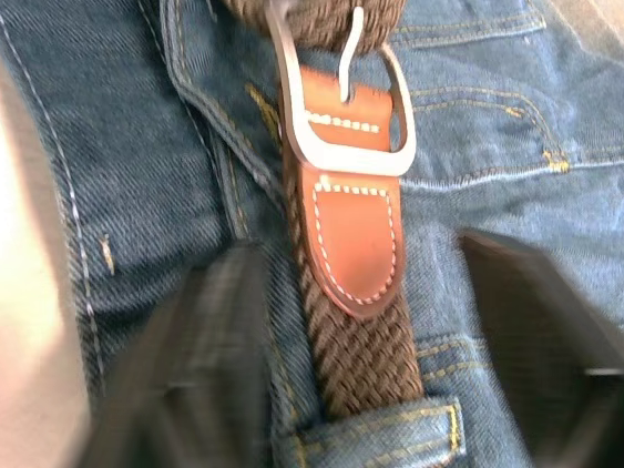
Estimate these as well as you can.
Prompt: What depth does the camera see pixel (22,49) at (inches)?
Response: 4.4 inches

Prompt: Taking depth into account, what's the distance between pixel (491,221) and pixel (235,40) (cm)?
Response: 11.5 centimetres

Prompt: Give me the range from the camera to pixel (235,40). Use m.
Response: 0.130 metres

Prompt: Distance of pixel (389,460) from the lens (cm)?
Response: 9.7 centimetres

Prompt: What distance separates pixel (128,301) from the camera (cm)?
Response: 10.3 centimetres

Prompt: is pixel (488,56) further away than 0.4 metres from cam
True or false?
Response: false

